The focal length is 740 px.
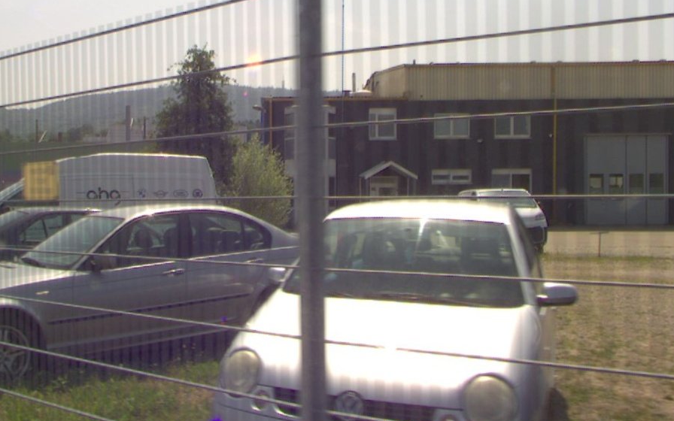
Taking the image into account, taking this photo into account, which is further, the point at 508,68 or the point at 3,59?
the point at 508,68

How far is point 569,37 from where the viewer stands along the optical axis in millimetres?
1857

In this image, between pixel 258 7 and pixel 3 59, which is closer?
pixel 258 7

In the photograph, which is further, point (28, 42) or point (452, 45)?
point (28, 42)

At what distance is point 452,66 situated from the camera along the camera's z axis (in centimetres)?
4016

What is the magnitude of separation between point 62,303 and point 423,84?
35782mm

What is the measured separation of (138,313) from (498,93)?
36483 mm

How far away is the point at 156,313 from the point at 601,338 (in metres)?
5.01

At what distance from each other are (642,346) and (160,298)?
504 centimetres

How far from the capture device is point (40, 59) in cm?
285

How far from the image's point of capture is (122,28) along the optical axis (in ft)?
8.44

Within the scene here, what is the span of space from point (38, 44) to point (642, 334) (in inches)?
309

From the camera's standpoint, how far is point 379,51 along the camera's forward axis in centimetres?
205

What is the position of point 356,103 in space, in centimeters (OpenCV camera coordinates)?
(89, -547, 3957)

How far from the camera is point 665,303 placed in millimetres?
12030

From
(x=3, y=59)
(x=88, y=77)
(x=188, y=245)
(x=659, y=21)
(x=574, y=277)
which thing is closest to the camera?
(x=659, y=21)

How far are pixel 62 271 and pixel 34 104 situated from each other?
3236 millimetres

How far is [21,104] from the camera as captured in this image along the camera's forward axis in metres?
2.92

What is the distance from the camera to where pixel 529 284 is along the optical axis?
163 inches

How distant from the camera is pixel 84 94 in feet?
8.81

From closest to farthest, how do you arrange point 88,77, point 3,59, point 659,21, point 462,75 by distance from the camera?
point 659,21, point 88,77, point 3,59, point 462,75

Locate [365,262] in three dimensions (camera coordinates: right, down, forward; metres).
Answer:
(0.07, 0.14, 2.05)

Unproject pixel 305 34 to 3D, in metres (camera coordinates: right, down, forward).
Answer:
(-0.10, -0.48, 2.12)
